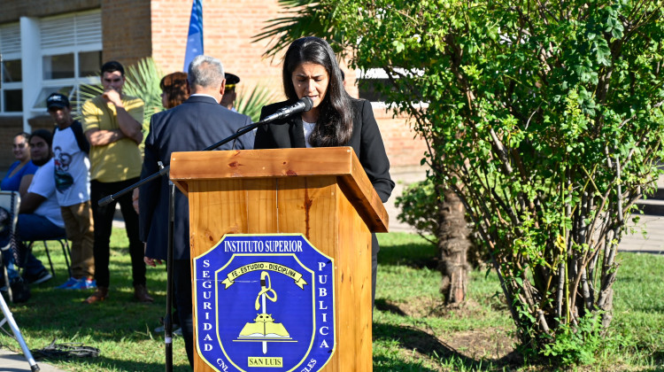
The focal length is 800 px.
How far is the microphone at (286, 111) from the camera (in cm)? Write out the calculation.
Opposite edges: (260, 121), (313, 105)
True size across the view ≈ 20.8 cm
Apparent size = √((313 - 260)² + (121 - 105)²) = 55 px
Distance from the camera = focal length · true size / apparent size = 800 · 20.8 / 55 = 302.5 cm
